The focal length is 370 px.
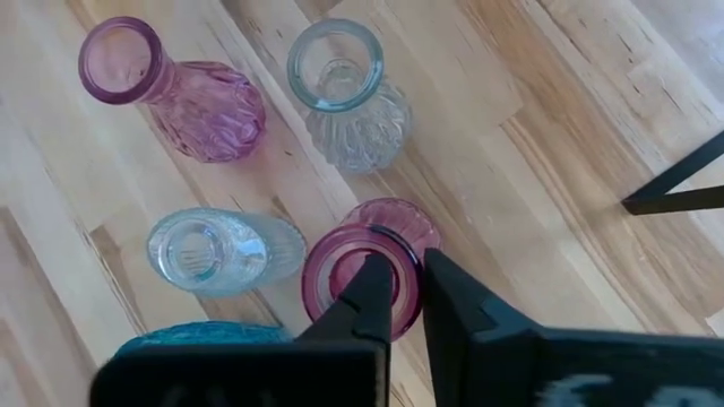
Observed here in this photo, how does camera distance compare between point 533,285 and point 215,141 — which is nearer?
point 215,141

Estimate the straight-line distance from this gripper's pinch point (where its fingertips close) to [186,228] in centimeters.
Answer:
12.6

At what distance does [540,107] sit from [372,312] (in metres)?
0.221

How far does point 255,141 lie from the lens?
0.231 metres

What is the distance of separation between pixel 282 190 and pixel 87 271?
0.158 meters

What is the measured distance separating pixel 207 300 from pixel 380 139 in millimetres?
168

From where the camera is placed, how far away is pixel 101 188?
26.9 cm

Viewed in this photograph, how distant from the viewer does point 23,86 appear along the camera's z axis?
0.280m

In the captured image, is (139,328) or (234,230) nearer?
(234,230)

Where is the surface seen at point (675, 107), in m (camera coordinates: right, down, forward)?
(0.196, -0.061, 0.232)

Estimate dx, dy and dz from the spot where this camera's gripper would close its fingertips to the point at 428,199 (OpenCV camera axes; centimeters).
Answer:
(2.9, -2.1, 13.5)

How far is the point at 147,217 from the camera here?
264 millimetres

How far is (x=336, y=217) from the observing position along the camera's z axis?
0.820ft

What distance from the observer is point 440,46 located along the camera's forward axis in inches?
9.82

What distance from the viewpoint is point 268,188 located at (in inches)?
10.07

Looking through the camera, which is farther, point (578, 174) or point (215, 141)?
point (578, 174)

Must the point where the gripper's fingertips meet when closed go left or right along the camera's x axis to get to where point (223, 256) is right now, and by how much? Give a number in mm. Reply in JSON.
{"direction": "left", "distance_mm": 82}

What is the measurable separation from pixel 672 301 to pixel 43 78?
1.536ft

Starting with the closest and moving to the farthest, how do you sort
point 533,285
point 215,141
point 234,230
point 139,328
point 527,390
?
point 527,390 < point 234,230 < point 215,141 < point 533,285 < point 139,328

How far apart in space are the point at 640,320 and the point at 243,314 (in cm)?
25.7

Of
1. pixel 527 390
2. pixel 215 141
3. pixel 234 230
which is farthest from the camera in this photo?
pixel 215 141

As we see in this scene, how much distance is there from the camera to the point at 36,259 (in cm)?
27.1

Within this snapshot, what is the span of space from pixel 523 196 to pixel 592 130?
0.202ft

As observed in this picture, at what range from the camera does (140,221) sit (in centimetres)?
26.4

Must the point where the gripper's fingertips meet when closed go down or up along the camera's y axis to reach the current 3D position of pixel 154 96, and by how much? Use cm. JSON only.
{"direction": "up", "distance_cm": 6.4}

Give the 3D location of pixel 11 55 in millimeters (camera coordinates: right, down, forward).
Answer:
(-277, -114, 283)

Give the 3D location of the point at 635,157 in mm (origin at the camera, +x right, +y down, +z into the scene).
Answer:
(170, -29, 233)
